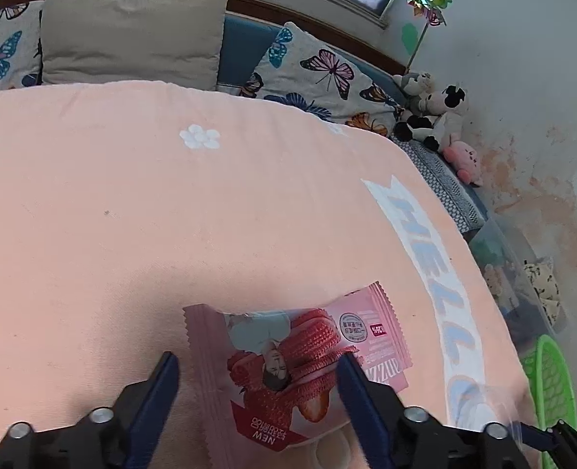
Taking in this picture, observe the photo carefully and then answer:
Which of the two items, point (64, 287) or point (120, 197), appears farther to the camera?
point (120, 197)

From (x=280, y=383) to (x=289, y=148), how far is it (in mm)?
247

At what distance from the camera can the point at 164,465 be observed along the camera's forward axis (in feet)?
0.29

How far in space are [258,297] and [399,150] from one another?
39.5 centimetres

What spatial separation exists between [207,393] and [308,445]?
2.41 inches

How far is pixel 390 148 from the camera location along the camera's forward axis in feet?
1.47

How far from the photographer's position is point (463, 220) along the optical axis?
0.91 meters

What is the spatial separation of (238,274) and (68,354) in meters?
0.10

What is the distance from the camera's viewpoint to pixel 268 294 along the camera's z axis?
173 mm

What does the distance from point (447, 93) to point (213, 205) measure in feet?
4.07

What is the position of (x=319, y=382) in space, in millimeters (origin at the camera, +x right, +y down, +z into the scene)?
(15, 63, 118)

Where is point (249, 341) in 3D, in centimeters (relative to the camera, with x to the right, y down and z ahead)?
(-1.5, 4.3, 11.6)

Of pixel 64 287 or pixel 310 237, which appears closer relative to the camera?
pixel 64 287

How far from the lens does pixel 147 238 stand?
6.41 inches

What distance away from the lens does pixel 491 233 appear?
74.9 centimetres

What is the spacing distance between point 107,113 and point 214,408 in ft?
0.89

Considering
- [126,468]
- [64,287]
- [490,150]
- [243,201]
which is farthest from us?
[490,150]

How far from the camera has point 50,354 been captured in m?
0.10

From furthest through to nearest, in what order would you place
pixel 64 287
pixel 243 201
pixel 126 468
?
pixel 243 201, pixel 64 287, pixel 126 468

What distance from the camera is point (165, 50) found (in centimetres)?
71.0

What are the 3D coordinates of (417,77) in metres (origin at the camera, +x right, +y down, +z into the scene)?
(0.580, -0.714, 1.123)

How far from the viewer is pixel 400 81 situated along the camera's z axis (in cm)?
114.7

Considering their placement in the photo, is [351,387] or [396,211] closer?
[351,387]
